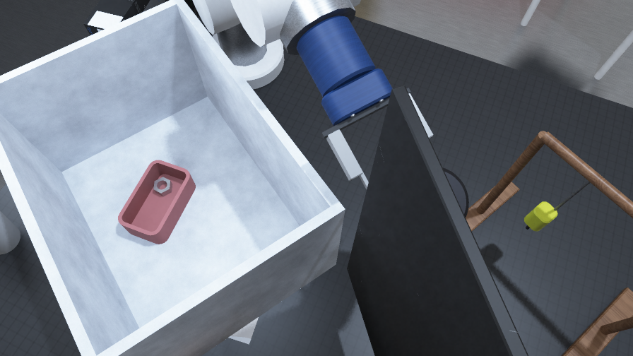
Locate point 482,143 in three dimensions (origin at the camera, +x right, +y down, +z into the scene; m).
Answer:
(0.292, -0.060, 0.814)

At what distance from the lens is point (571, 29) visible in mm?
2013

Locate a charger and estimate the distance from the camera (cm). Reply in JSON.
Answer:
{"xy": [540, 216], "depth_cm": 59.6}

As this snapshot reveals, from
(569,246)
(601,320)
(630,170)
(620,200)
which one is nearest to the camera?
(620,200)

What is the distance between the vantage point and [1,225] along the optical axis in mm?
671

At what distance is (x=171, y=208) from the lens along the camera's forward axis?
706 mm

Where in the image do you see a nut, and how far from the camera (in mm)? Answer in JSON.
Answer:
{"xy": [160, 183], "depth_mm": 759}

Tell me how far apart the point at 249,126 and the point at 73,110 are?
268mm

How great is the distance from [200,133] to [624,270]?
720 mm

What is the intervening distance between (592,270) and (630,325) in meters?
0.12

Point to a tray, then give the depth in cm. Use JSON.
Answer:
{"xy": [155, 205], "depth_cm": 74.9}

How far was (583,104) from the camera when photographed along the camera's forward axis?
33.60 inches

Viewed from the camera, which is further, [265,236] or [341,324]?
[265,236]

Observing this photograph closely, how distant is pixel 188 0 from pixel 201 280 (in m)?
0.53

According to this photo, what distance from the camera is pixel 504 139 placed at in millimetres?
818

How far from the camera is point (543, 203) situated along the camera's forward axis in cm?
60.3

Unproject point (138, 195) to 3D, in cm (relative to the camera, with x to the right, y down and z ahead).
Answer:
(-27.9, 2.7, 72.5)

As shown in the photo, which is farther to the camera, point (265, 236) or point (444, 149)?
point (444, 149)

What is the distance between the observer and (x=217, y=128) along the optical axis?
0.82 m

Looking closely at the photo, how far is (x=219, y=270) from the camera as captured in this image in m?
0.70
